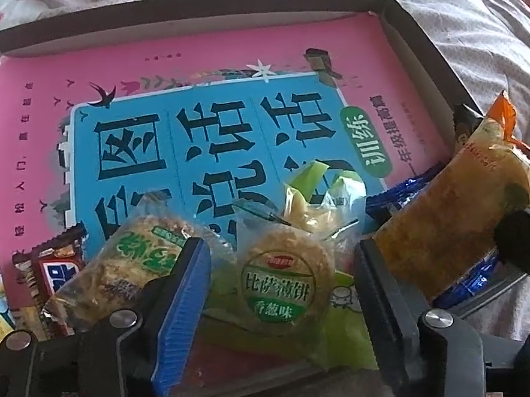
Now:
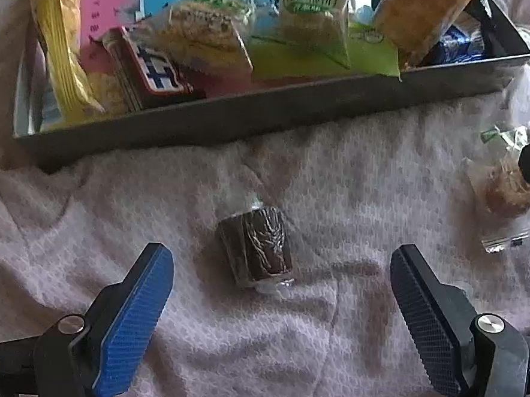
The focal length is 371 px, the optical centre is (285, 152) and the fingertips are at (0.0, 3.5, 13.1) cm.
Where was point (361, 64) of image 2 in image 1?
[340, 356]
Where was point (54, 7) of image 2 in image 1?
out of view
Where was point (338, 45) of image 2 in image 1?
[312, 342]
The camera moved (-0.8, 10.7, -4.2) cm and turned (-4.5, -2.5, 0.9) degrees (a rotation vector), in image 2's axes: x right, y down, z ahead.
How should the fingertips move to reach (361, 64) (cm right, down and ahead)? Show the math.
Match in image 1: (340, 356)
Lens distortion: too large to triangulate
Depth ≈ 16.8 cm
Right of the camera ≈ 3.6 cm
Down from the camera ≈ -4.2 cm
From the fingertips = (right, down, depth) − fingertips = (3.6, -4.2, 16.8) − (0.0, 3.5, 13.1) = (3.6, -7.7, 3.7) cm
Between the fingers? no
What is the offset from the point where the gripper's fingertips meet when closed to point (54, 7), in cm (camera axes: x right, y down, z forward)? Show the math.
Match in image 1: out of view, so can't triangulate
Depth ≈ 15.0 cm
Right of the camera ≈ -11.6 cm
Down from the camera ≈ -7.3 cm
From the fingertips = (right, down, depth) − fingertips = (-11.6, -7.3, 15.0) − (0.0, 3.5, 13.1) = (-11.6, -10.8, 1.9) cm
Between the fingers? no
